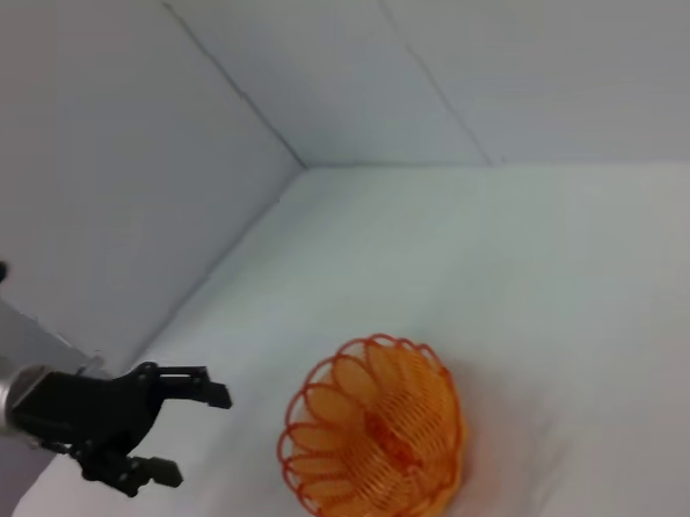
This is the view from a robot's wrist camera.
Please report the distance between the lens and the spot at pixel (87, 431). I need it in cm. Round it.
The camera depth at the spot at pixel (87, 431) is 48 cm.
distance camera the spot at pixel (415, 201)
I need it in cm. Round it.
From where the picture was taken, the spot at pixel (415, 201) is about 76 cm away.
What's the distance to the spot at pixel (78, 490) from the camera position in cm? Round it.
The z-distance from the camera to the spot at pixel (78, 490) is 80 cm.
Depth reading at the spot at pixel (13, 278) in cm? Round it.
In this image, the depth of the spot at pixel (13, 278) is roughly 88 cm.
